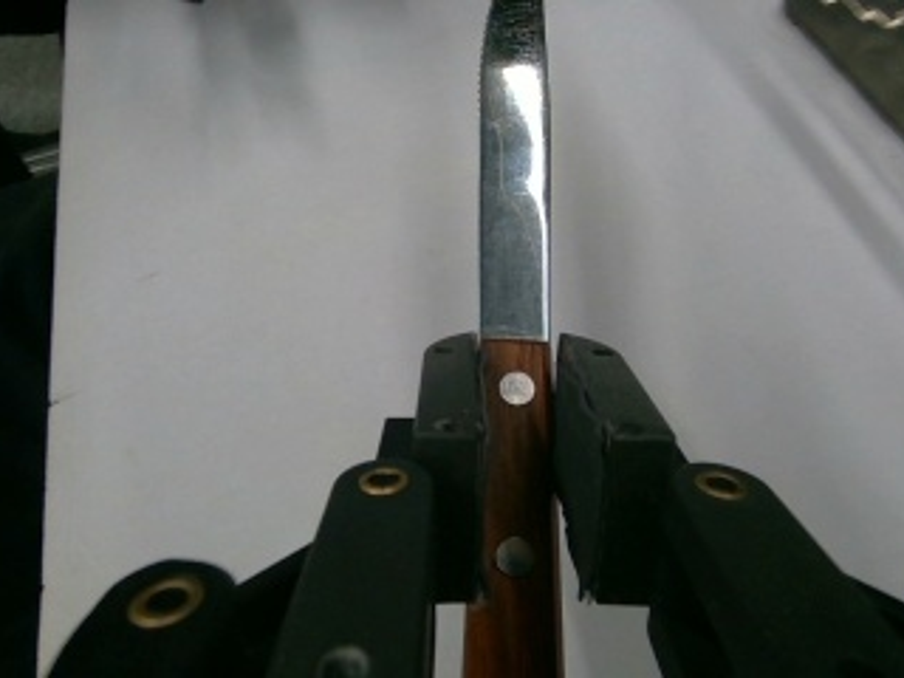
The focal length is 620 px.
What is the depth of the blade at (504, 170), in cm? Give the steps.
Real size ~ 1.1 cm
Opposite edges: (481, 170), (546, 170)
Apparent size = 546 - 481 = 65 px
Depth = focal length * real size / apparent size = 620 * 1.1 / 65 = 10.5 cm
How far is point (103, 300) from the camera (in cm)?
18.8
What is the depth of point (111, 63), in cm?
24.7
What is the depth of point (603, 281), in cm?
17.0
